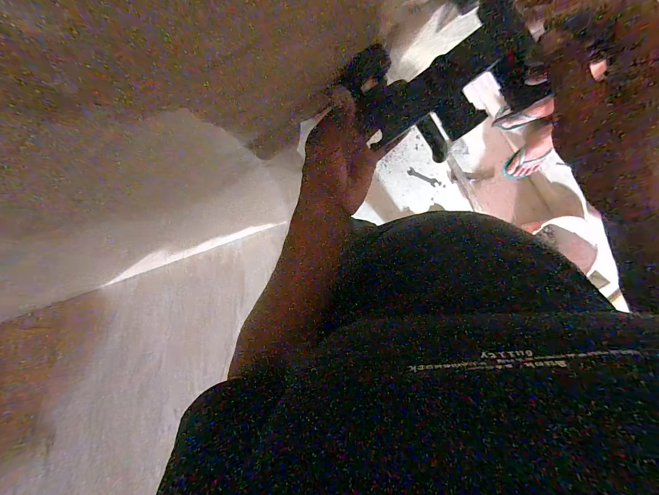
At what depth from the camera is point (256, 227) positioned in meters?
0.724

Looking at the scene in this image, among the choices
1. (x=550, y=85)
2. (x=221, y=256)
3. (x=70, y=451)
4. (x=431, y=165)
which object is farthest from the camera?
(x=431, y=165)

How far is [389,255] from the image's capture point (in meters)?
0.382

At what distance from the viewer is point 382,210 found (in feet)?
4.479

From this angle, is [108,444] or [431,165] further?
[431,165]

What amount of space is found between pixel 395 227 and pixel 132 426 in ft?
1.279

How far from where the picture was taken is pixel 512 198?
1285 mm

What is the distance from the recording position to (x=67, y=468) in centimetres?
25.6

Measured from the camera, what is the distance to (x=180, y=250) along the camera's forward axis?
1.684 ft

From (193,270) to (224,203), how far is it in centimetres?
15.9

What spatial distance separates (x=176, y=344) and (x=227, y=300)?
16.4 centimetres

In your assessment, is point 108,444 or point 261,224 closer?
point 108,444

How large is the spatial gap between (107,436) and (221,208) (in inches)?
16.97

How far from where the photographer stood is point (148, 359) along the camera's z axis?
37.3cm

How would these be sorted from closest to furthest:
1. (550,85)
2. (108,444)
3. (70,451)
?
(70,451) → (108,444) → (550,85)

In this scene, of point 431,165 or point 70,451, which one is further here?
point 431,165

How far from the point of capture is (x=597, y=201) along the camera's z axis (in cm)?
32.1

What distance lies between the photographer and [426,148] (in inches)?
50.43

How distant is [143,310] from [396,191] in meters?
1.156

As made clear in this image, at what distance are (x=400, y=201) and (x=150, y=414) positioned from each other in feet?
3.982

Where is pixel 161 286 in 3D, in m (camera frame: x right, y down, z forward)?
(-0.273, 0.062, 0.467)

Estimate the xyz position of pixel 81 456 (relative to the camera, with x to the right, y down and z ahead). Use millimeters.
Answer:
(-233, 196, 270)

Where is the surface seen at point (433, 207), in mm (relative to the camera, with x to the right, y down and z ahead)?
(485, -188, 1338)
